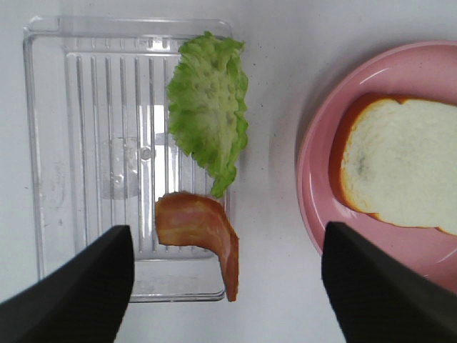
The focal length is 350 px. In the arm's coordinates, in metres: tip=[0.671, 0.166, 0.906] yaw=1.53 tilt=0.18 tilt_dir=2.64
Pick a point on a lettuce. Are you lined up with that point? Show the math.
Lettuce: pixel (207, 88)
Going straight down, the gripper lands at: (206, 154)
Offset right in the picture ≈ -0.001 m
Offset up in the picture ≈ 0.051 m
Picture right, in the arm's axes = (cos(yaw), sin(yaw)) = (cos(1.53), sin(1.53)) = (0.041, 0.999)
Picture up, in the arm's axes = (-sin(yaw), cos(yaw)) = (-0.999, 0.041)
Move = offset right · picture right + offset up · picture up = -0.001 · (0.041, 0.999) + 0.051 · (-0.999, 0.041) = (-0.051, 0.001) m
New position = tip + move = (0.671, 0.166) + (-0.051, 0.001) = (0.620, 0.167) m
Distance to move = √((-0.051)² + 0.001²) = 0.051 m
Lined up (within 0.02 m)? 0.051 ≥ 0.02, so no
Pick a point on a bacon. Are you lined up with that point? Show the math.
Bacon: pixel (189, 219)
Going straight down, the gripper lands at: (206, 154)
Offset right in the picture ≈ -0.013 m
Offset up in the picture ≈ -0.057 m
Picture right, in the arm's axes = (cos(yaw), sin(yaw)) = (cos(1.53), sin(1.53)) = (0.041, 0.999)
Picture up, in the arm's axes = (-sin(yaw), cos(yaw)) = (-0.999, 0.041)
Move = offset right · picture right + offset up · picture up = -0.013 · (0.041, 0.999) + (-0.057) · (-0.999, 0.041) = (0.056, -0.015) m
New position = tip + move = (0.671, 0.166) + (0.056, -0.015) = (0.727, 0.151) m
Distance to move = √(0.056² + (-0.015)²) = 0.058 m
Lined up (within 0.02 m)? 0.058 ≥ 0.02, so no
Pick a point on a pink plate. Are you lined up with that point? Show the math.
Pink plate: pixel (419, 69)
Going straight down, the gripper lands at: (206, 154)
Offset right in the picture ≈ 0.167 m
Offset up in the picture ≈ 0.070 m
Picture right, in the arm's axes = (cos(yaw), sin(yaw)) = (cos(1.53), sin(1.53)) = (0.041, 0.999)
Picture up, in the arm's axes = (-sin(yaw), cos(yaw)) = (-0.999, 0.041)
Move = offset right · picture right + offset up · picture up = 0.167 · (0.041, 0.999) + 0.070 · (-0.999, 0.041) = (-0.063, 0.170) m
New position = tip + move = (0.671, 0.166) + (-0.063, 0.170) = (0.608, 0.336) m
Distance to move = √((-0.063)² + 0.170²) = 0.181 m
Lined up (within 0.02 m)? 0.181 ≥ 0.02, so no
